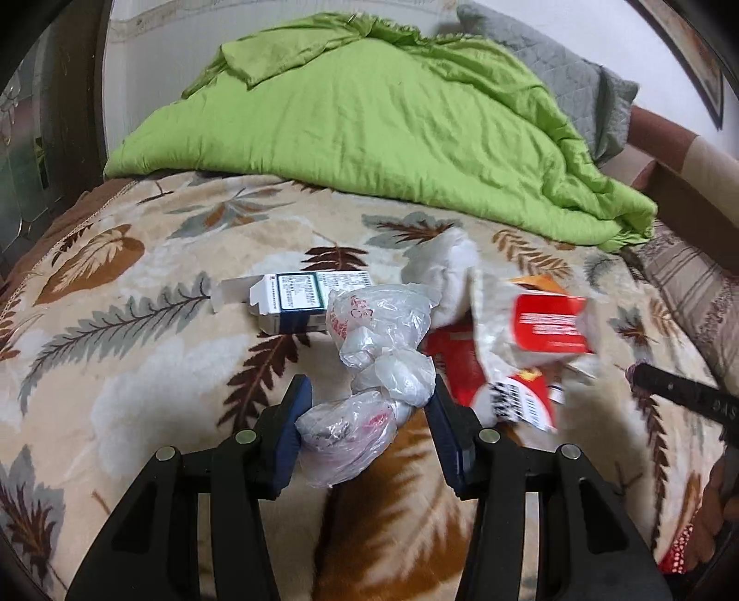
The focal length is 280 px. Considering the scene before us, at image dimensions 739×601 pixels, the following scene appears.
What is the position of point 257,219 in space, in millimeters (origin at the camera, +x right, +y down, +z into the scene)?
(-132, -106, 309)

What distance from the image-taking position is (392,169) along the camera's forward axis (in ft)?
1.337

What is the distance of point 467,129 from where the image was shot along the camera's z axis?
46.1 cm

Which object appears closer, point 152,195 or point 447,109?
point 152,195

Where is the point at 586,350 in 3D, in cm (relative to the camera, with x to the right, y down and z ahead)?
(14.2, 2.8, 14.4)

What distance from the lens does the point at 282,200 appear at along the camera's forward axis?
1.182ft

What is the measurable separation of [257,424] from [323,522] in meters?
0.073

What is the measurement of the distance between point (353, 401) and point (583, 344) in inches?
6.07

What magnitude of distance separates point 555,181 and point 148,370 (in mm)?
763

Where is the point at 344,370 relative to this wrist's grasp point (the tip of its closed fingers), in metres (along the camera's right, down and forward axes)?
(-0.016, 0.007, 0.058)

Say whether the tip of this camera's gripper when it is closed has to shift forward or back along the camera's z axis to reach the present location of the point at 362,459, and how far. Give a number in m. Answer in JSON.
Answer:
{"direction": "back", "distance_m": 0.036}

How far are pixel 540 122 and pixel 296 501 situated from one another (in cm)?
83.2

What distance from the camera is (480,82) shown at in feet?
1.595

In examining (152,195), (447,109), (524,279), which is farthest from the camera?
(447,109)

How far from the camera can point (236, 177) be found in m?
0.375

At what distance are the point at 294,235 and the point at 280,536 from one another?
270 mm

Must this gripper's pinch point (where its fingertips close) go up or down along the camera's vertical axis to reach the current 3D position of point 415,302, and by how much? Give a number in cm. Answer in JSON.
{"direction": "up", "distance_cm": 3.7}

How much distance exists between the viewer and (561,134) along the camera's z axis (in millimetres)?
488

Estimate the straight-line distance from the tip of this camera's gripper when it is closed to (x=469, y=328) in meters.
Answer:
0.083

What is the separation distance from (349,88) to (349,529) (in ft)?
1.888

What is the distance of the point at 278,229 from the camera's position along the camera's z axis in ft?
0.928

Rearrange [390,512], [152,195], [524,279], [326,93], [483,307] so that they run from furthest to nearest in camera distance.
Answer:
[326,93], [152,195], [524,279], [483,307], [390,512]

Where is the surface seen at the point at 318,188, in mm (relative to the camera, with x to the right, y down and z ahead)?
(-79, -188, 413)

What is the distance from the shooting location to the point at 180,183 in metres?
0.363

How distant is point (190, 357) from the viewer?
16.5 cm

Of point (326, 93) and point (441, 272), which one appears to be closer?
point (441, 272)
